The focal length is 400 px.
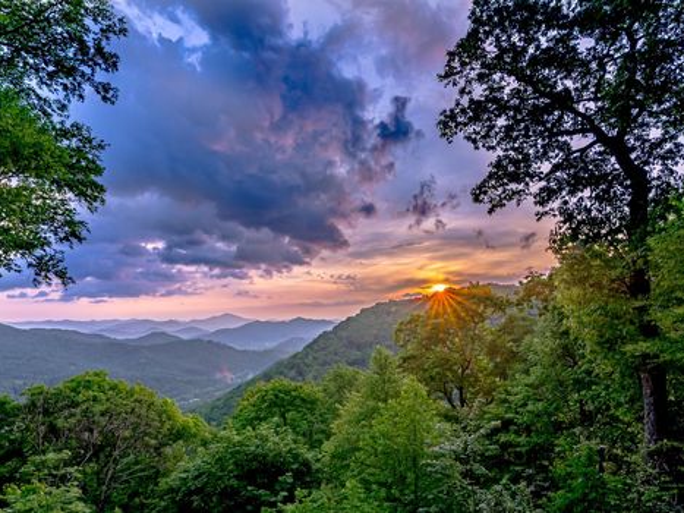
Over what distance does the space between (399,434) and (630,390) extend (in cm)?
711

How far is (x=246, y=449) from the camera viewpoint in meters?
14.9

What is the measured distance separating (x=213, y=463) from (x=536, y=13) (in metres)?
17.3

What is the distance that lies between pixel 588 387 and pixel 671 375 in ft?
22.9

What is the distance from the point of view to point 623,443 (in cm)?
1365

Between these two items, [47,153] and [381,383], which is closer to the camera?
[47,153]

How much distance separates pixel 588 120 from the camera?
9971 mm

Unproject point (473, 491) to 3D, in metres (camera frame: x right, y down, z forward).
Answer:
(2.79, 5.02, 8.69)

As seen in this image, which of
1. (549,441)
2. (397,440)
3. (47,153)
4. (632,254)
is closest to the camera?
(47,153)

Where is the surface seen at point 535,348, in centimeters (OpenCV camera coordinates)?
(930, 444, 1985)

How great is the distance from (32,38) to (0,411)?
972 inches

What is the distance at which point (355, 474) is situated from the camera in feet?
46.3

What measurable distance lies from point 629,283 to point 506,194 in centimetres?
369

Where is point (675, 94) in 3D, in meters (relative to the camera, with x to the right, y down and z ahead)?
(7.00, -3.40, 8.77)

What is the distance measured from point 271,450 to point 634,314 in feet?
41.3

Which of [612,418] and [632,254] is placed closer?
[632,254]

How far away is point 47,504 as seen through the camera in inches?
354

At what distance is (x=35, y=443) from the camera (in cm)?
2118

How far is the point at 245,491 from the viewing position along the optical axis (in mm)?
14024

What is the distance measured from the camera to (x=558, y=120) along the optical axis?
34.0 feet

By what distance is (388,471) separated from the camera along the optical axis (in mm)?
12724

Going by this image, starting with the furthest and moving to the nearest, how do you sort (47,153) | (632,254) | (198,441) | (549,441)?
(198,441), (549,441), (632,254), (47,153)

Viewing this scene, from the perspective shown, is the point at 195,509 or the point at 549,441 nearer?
the point at 195,509
